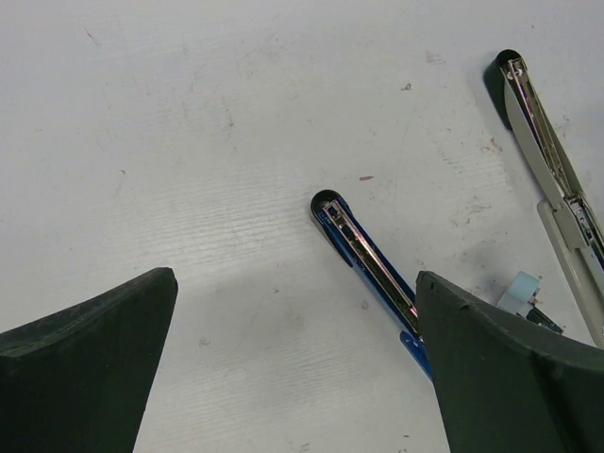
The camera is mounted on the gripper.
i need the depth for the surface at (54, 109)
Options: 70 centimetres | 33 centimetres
33 centimetres
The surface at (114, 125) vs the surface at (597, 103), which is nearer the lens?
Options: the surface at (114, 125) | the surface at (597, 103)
the surface at (114, 125)
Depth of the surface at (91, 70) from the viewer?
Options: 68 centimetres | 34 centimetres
34 centimetres
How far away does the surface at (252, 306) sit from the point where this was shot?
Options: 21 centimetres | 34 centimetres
34 centimetres
